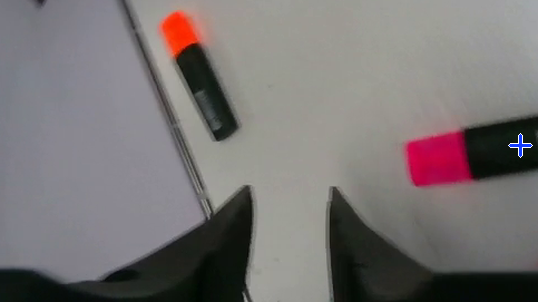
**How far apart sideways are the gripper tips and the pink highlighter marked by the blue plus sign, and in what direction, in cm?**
10.6 to the right

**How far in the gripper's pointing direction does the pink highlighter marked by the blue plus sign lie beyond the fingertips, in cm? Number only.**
5.0

